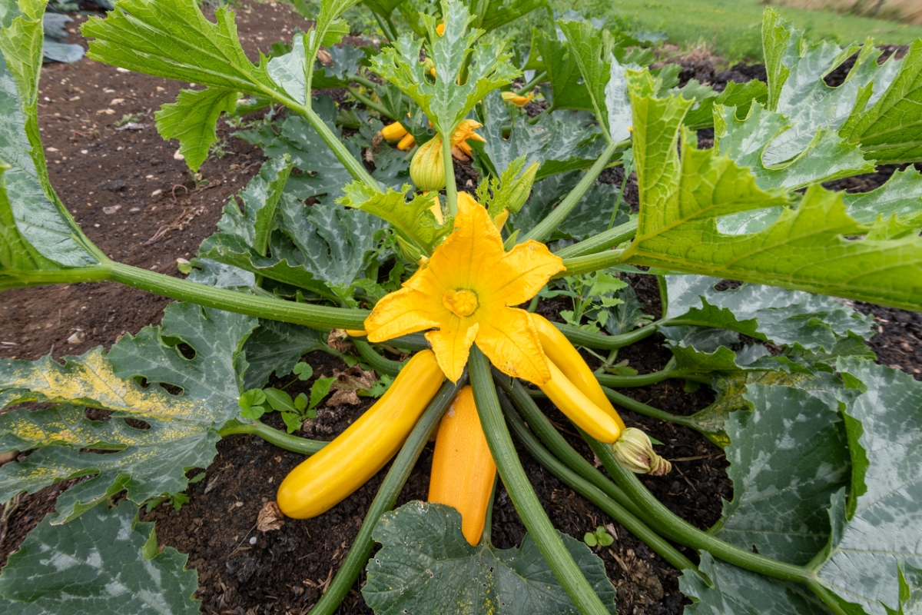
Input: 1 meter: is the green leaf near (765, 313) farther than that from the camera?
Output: Nope
